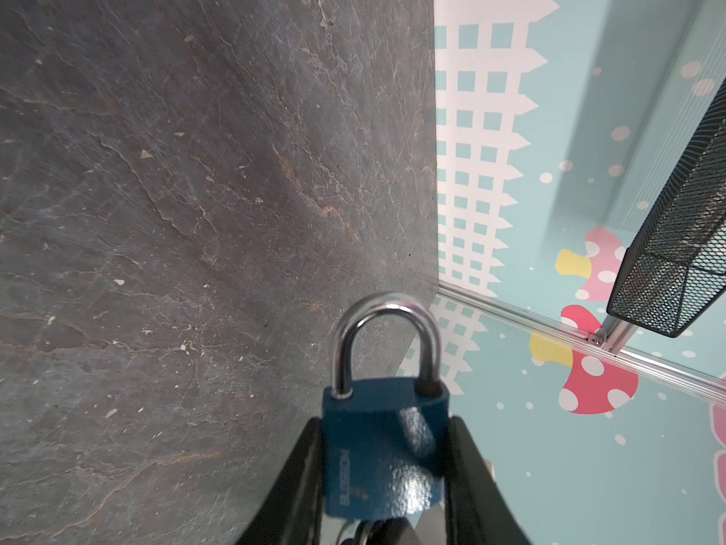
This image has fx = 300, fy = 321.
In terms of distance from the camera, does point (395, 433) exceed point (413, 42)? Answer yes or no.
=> no
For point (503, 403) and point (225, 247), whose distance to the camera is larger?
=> Point (503, 403) is farther.
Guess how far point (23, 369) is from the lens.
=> Roughly 17.7 centimetres from the viewpoint.
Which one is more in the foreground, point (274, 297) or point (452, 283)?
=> The closer one is point (274, 297).
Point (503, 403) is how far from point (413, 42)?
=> Roughly 70.2 centimetres in a straight line.
